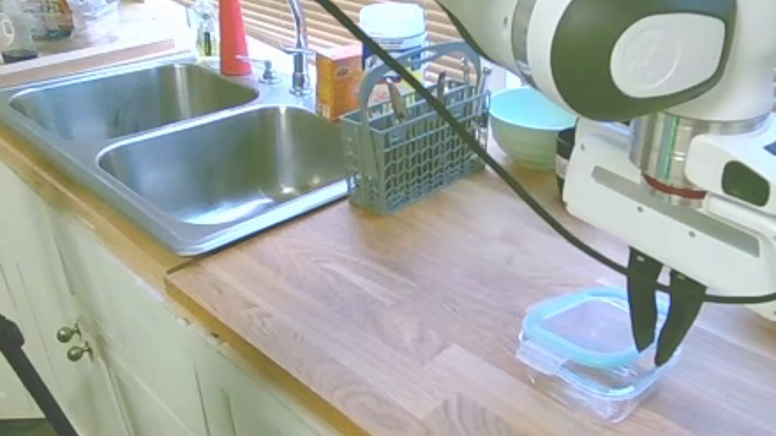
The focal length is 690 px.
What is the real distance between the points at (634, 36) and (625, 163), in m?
0.17
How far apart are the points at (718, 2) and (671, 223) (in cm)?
17.4
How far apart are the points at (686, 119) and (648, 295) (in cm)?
16.5
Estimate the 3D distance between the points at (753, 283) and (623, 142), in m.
0.13
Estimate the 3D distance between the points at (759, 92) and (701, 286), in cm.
15.4
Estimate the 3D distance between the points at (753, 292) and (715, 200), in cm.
6.7
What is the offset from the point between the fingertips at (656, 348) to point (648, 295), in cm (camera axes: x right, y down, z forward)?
-1.5, -4.6, -2.6
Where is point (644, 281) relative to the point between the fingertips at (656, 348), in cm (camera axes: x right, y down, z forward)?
-1.8, -5.7, -2.8
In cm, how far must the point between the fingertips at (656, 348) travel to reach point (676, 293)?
7.0
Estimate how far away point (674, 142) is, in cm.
43.1
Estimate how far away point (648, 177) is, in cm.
47.6
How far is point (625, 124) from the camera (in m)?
0.51
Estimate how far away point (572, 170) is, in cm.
54.7
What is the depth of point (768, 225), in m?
0.42
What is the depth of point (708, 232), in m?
0.46
